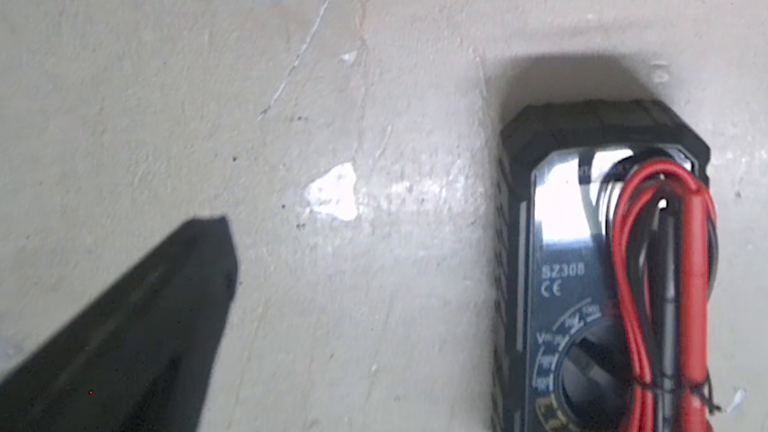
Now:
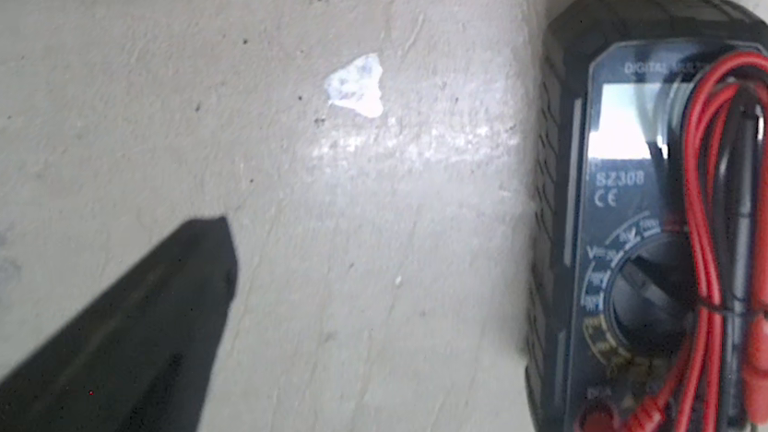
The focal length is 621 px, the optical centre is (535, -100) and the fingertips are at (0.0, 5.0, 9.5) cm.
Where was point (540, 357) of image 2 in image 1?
out of view
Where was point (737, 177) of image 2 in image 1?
[660, 267]
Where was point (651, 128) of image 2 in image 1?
[595, 220]
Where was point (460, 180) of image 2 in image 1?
[427, 272]
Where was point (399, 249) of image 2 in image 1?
[374, 339]
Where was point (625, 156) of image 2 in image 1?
[567, 249]
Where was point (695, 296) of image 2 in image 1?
[631, 375]
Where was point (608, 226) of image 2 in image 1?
[555, 314]
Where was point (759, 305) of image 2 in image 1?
[686, 380]
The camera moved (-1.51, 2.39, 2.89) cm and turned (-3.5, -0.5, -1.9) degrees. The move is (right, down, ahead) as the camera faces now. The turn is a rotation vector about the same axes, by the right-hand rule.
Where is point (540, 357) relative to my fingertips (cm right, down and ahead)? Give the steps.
Match in image 1: out of view, so can't triangulate
Depth by eye ~ 16.5 cm
Right of the camera ~ 0.2 cm
Down from the camera ~ 11.4 cm
From the fingertips = (right, down, depth) - fingertips = (0.2, 11.4, 16.5) - (0.0, 5.0, 9.5) = (0.2, 6.4, 7.0) cm
Would closing now pinch that exact spot? no
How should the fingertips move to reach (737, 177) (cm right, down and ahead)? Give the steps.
Match in image 1: (660, 267)
Lens distortion: small
Without the rotation = (660, 267) rotated by (3.5, 0.5, 1.9) degrees = (650, 222)
Disparity in x = 650 - 737 = -87 px
Pixels from centre = 650 - 535 = 115 px
Depth = (focal length * move right - pixels from centre * move ahead) / disparity = (621 * (-1.51) - 115 * 2.89) / (-87) = (-937.71 - 332.35) / (-87) = -1270.06 / (-87) = 14.6 cm
Right of the camera ~ 4.8 cm
Down from the camera ~ 6.1 cm
From the fingertips = (right, down, depth) - fingertips = (4.8, 6.1, 14.6) - (0.0, 5.0, 9.5) = (4.8, 1.1, 5.1) cm
Would closing now pinch that exact spot? no
